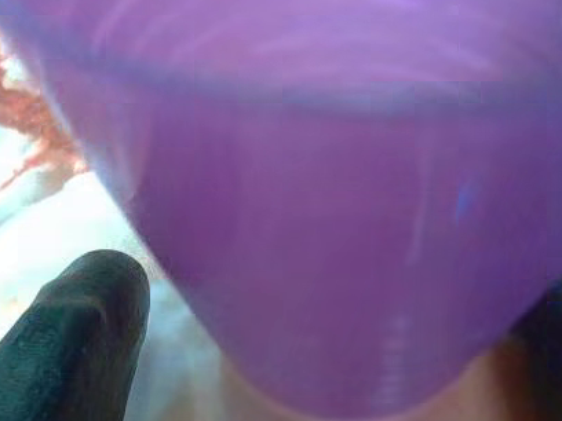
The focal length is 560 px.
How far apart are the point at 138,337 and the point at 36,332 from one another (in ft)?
0.081

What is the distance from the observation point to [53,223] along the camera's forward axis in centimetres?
13.3

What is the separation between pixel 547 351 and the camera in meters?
0.075

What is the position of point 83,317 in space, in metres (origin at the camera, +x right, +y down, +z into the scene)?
(-0.026, 0.014, 0.073)

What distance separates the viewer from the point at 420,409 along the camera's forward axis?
3.67 inches

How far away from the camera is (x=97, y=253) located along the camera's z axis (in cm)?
9.5

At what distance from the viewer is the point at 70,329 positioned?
70mm

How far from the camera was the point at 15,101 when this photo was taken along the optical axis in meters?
0.168

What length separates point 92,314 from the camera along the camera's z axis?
2.91 inches

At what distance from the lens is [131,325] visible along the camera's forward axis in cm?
8.6

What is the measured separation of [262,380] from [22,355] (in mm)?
45

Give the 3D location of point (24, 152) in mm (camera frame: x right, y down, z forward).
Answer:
(-69, -16, 152)

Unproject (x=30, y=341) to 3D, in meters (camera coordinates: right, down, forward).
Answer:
(-0.031, 0.016, 0.067)

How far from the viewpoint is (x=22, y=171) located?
14.7cm
